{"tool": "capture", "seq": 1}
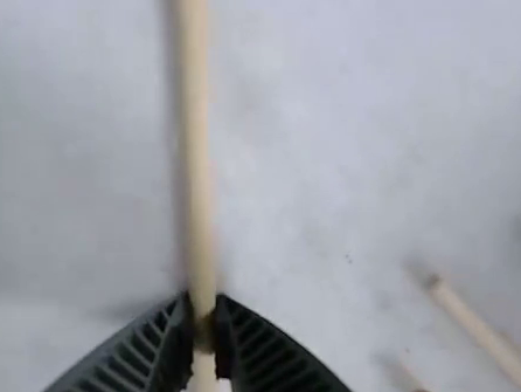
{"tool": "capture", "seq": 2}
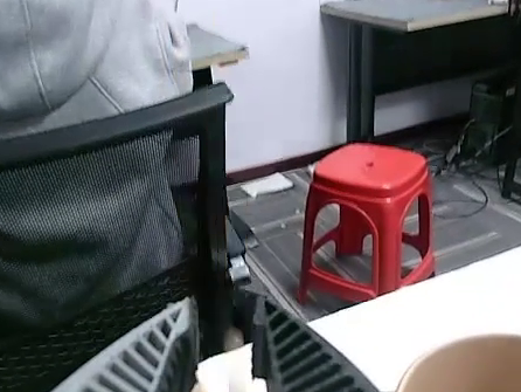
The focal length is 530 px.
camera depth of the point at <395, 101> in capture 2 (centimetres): 209.1
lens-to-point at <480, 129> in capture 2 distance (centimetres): 195.7
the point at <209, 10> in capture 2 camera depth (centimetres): 169.8
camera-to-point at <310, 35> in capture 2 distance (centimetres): 191.4
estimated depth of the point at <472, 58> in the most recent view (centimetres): 214.0
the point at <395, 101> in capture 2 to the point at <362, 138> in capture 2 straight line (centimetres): 19.3
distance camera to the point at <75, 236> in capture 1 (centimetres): 11.3
